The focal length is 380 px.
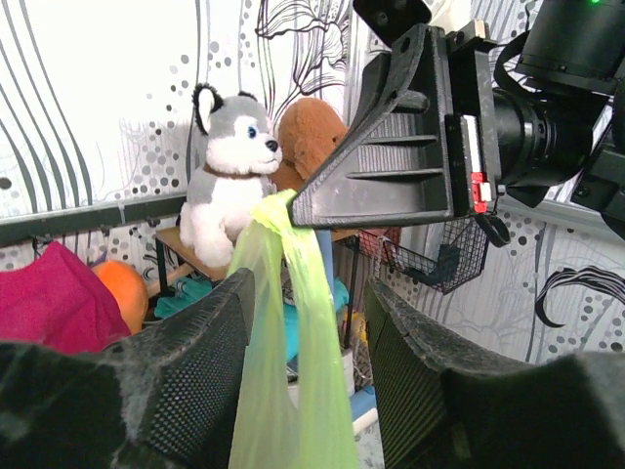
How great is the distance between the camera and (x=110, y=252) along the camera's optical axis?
649 millimetres

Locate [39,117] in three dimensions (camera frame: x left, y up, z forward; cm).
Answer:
(37.9, 17.1, 52.3)

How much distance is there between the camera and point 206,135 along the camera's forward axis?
497 millimetres

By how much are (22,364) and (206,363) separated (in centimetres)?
5.2

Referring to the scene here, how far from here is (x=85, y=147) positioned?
56.9 cm

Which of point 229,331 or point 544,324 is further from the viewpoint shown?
point 544,324

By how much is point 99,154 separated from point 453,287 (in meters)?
0.616

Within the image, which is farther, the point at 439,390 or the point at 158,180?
the point at 158,180

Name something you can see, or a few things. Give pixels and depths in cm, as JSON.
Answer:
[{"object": "taut strip", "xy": [315, 327], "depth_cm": 13.4}]

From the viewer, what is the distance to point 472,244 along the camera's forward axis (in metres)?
0.696

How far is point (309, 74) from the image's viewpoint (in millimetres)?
788

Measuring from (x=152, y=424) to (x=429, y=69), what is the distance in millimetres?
187

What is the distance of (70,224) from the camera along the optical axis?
0.574 m

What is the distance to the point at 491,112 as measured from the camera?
176 millimetres

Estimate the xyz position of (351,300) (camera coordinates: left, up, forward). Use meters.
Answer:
(-0.078, -0.119, 0.762)

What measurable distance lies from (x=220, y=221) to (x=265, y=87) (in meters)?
0.336

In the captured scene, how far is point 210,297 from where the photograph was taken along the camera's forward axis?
11.2 centimetres

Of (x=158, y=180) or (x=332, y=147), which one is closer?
(x=332, y=147)
